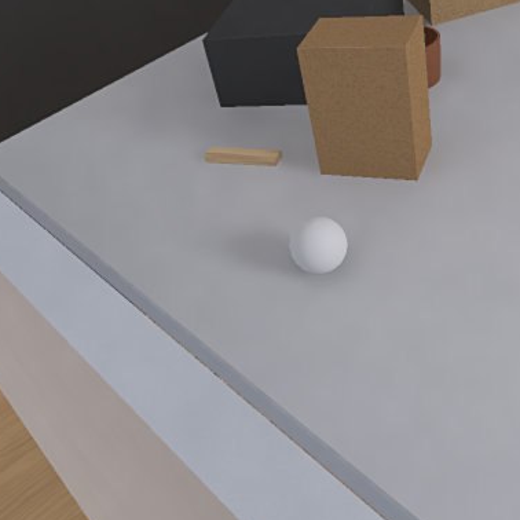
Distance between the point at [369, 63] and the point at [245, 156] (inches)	6.7
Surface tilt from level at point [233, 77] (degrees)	90
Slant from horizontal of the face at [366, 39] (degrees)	0
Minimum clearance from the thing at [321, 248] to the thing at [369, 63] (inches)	3.7
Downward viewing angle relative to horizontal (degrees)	39
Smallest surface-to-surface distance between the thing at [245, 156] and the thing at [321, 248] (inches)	5.2
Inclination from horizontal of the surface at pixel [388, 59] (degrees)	90
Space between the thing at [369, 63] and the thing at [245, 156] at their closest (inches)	1.9
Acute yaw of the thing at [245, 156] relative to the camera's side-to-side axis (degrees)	23
